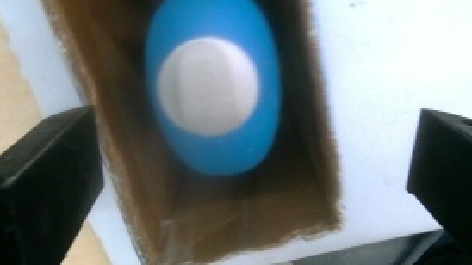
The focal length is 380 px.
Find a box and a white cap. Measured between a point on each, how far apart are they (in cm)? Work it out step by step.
Box: pixel (259, 217), depth ≈ 19.2 cm
White cap: pixel (207, 86), depth ≈ 12.2 cm
Offset across the image ≈ 6.7 cm
Depth offset = 19.2 - 12.2 = 7.0 cm
Distance = sqrt(offset across the image^2 + depth offset^2) = sqrt(6.7^2 + 7.0^2) = 9.7 cm
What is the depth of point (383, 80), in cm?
30.9
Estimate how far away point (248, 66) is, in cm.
12.1
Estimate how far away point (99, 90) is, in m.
0.16
